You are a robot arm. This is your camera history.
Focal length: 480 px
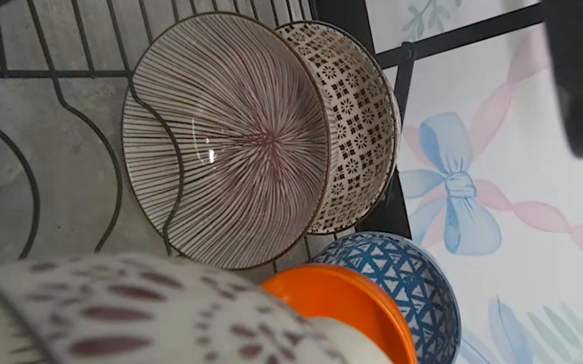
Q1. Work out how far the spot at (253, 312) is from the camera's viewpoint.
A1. About 7.1 centimeters

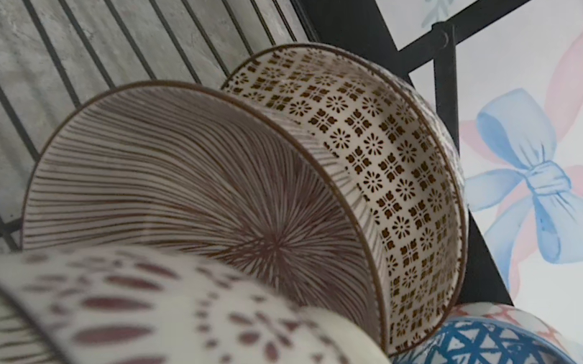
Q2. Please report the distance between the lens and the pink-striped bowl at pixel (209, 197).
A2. About 17.8 centimeters

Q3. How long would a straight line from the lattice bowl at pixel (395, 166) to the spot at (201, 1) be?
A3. About 15.3 centimeters

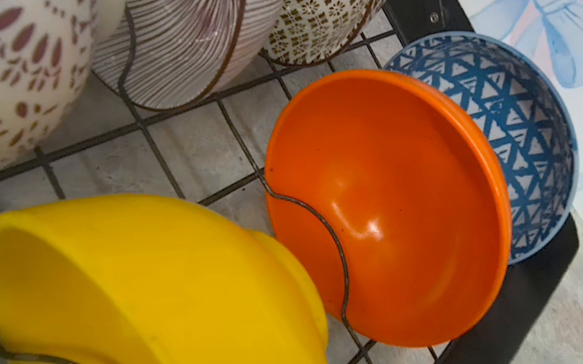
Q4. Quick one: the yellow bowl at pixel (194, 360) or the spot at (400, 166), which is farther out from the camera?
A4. The spot at (400, 166)

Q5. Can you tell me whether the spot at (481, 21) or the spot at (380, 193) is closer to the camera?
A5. The spot at (380, 193)

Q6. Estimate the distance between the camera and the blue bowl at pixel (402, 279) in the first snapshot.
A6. About 29.6 centimeters

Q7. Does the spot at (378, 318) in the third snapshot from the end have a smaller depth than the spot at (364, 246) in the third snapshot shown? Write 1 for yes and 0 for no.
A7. 0

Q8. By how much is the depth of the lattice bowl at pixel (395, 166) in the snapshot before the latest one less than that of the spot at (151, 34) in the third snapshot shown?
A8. 6.4 centimeters

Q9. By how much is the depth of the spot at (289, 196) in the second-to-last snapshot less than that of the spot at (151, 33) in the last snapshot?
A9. 6.0 centimeters

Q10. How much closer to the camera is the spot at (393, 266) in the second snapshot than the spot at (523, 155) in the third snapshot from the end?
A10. 25.8 centimeters

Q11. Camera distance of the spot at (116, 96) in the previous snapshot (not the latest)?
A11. About 13.0 centimeters

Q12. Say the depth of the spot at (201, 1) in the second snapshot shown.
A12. About 26.2 centimeters

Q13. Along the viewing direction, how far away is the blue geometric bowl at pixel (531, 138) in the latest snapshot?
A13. About 24.7 centimeters

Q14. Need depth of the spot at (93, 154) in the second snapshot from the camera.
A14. About 15.6 centimeters

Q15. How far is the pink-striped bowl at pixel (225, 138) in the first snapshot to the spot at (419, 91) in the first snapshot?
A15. About 24.5 centimeters

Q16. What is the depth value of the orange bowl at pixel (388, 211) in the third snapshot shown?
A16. About 21.7 centimeters

